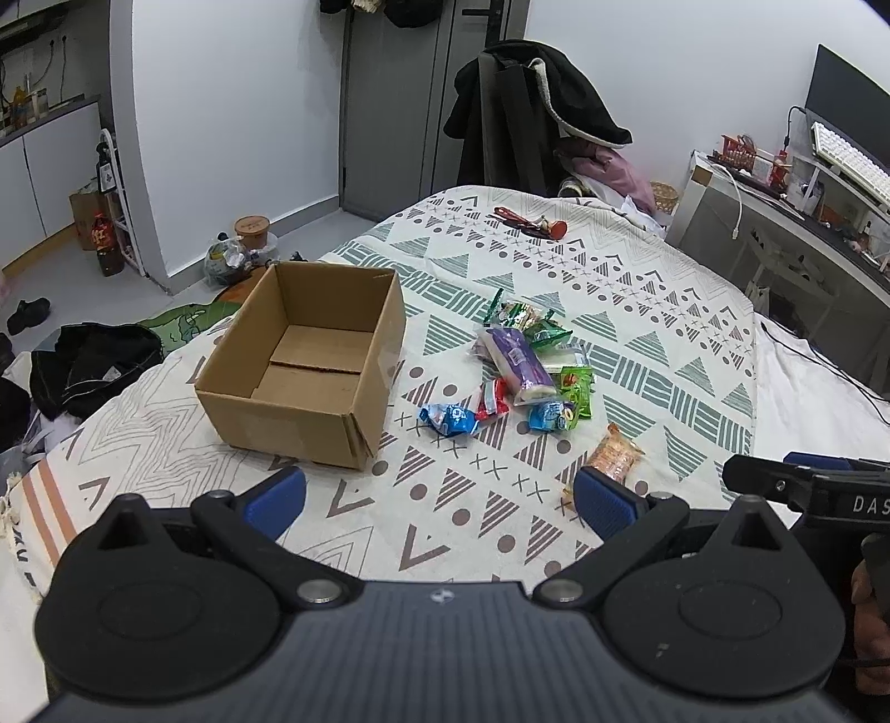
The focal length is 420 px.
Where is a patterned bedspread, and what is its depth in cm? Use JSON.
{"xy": [461, 508], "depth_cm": 34.6}
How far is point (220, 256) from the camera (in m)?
1.20
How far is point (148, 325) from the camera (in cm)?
111.0
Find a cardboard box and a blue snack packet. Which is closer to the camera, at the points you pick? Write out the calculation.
Cardboard box: pixel (298, 377), depth ≈ 44.5 cm
Blue snack packet: pixel (449, 420), depth ≈ 39.6 cm
Depths: 39.6 < 44.5
Closer to the camera: blue snack packet
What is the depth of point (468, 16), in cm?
100.3
